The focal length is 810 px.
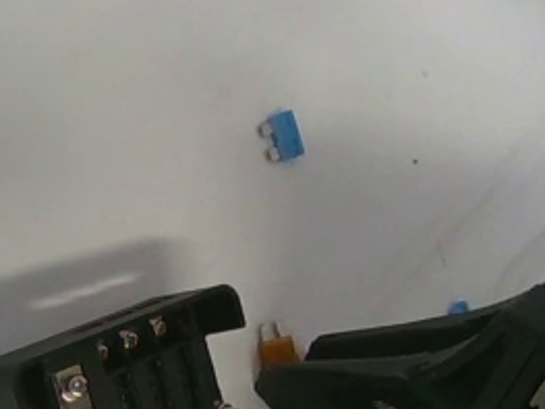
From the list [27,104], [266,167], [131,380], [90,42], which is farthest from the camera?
[266,167]

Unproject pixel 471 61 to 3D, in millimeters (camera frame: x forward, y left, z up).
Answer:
(474, -104, 75)

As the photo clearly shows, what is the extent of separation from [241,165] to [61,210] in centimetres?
8.8

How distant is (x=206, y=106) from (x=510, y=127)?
24.1cm

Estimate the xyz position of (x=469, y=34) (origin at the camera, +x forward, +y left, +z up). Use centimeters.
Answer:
(47.7, -10.3, 8.9)

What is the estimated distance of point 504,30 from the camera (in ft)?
1.673

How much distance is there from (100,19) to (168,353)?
0.387 feet

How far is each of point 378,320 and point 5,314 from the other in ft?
0.621

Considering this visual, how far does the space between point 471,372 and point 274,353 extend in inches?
3.83

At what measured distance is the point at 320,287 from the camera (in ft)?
1.133

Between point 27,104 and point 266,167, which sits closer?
point 27,104

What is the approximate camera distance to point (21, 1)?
0.259 meters

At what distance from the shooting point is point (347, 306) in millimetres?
357

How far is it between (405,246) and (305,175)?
7.3 centimetres

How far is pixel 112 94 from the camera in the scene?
280mm

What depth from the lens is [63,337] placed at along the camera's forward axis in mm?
232

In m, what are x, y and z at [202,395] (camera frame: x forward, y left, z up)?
(0.252, 0.022, -0.060)

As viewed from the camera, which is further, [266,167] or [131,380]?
[266,167]

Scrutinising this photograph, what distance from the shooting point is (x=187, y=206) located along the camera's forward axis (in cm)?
29.6

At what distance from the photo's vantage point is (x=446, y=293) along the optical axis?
0.418 meters

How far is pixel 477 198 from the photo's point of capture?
0.455 m

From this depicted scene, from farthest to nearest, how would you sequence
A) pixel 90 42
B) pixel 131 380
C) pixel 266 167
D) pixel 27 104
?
1. pixel 266 167
2. pixel 90 42
3. pixel 27 104
4. pixel 131 380
